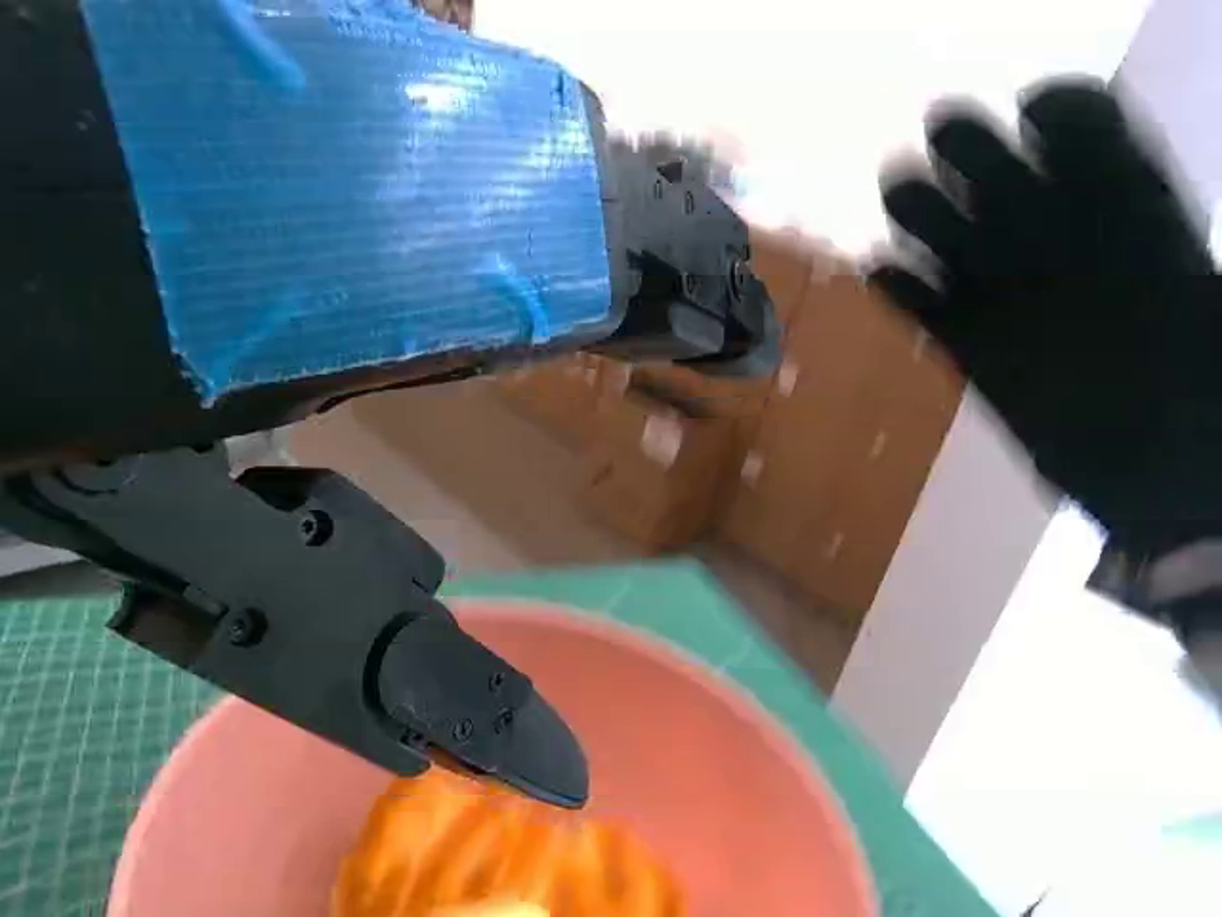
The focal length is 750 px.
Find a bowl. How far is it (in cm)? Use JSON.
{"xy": [764, 767], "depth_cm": 25.8}
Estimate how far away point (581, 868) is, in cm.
22.6
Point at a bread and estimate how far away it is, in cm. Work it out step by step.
Pixel: (487, 862)
Endpoints: (354, 844), (644, 844)
Apparent size = 644 - 354 = 290 px
True size ≈ 9.1 cm
Distance from the camera = focal length × true size / apparent size = 750 × 9.1 / 290 = 23.5 cm
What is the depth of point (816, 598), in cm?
172.2
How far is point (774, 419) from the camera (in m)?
1.73
